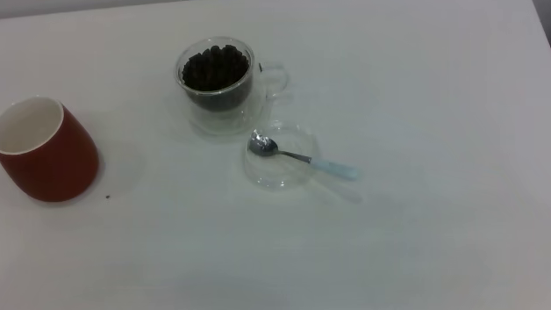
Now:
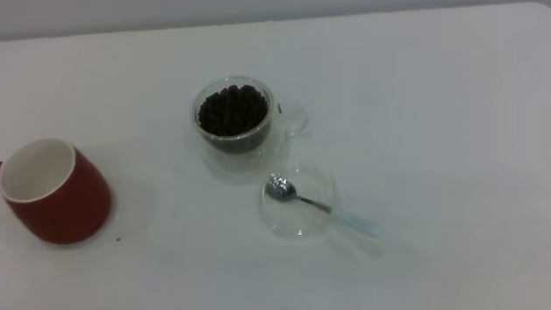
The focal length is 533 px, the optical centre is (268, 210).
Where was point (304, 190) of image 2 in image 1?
[285, 145]
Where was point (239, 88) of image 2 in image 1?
[220, 48]
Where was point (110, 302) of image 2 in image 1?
[99, 253]
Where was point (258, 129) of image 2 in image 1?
[239, 84]
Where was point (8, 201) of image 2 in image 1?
[0, 156]
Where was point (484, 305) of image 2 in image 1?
[457, 241]
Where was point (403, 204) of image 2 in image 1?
[380, 154]
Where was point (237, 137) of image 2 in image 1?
[219, 91]
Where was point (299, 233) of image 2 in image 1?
[281, 184]
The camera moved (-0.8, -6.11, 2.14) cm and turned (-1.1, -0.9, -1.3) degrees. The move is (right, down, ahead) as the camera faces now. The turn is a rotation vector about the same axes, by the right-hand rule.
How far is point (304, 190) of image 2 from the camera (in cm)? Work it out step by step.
Match in image 1: (285, 145)
Lens distortion: small
With the camera's turn undone = (285, 145) rotated by (1.1, 0.9, 1.3) degrees = (295, 135)
Disparity in y = 135 - 190 = -55 px
Pixels from centre = 135 - 210 = -75 px
Depth = (focal length · move down - pixels from centre · move ahead) / disparity = (533 · (-6.11) - (-75) · 2.14) / (-55) = (-3256.63 - (-160.5)) / (-55) = -3096.13 / (-55) = 56.3 cm
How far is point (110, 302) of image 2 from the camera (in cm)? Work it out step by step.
Match in image 1: (99, 253)
Lens distortion: small
With the camera's turn undone = (99, 253) rotated by (1.1, 0.9, 1.3) degrees = (108, 239)
Disparity in y = 239 - 302 = -63 px
Pixels from centre = 239 - 210 = 29 px
Depth = (focal length · move down - pixels from centre · move ahead) / disparity = (533 · (-6.11) - 29 · 2.14) / (-63) = (-3256.63 - 62.06) / (-63) = -3318.69 / (-63) = 52.7 cm
